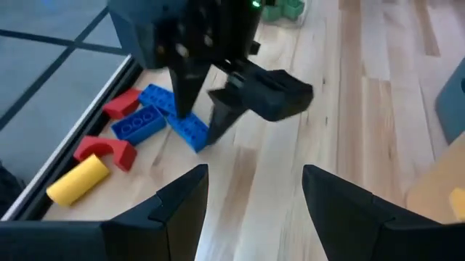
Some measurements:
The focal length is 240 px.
Question: Is it wrong to say the small blue block at (144, 122) isn't to the left of the yellow cylinder at (65, 191)?
Answer: no

Question: Cropping steadily from the right border, which object starts losing pixels first: the small blue block at (144, 122) or the yellow cylinder at (65, 191)?
Answer: the small blue block

Question: Suppose two grippers wait at opposite side edges of the image. Which one, left or right, has the longer reach to the red arch block at (99, 146)?
Answer: right

